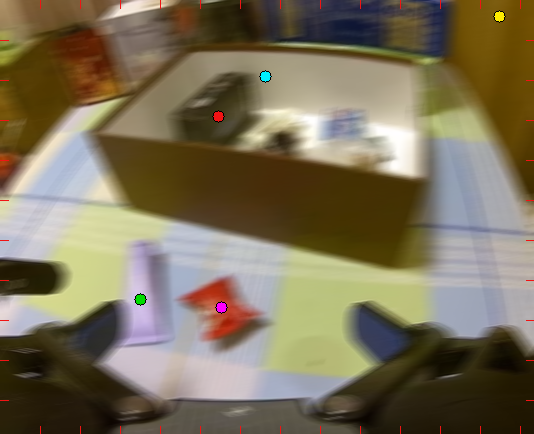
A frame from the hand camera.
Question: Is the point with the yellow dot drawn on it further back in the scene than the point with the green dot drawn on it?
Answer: yes

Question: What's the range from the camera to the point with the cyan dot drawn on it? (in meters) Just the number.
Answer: 0.483

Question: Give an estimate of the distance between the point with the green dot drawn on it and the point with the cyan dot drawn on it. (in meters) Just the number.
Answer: 0.356

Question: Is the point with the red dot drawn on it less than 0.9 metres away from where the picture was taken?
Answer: yes

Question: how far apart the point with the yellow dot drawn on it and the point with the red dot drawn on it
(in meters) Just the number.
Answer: 0.639

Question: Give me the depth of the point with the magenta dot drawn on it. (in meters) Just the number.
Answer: 0.291

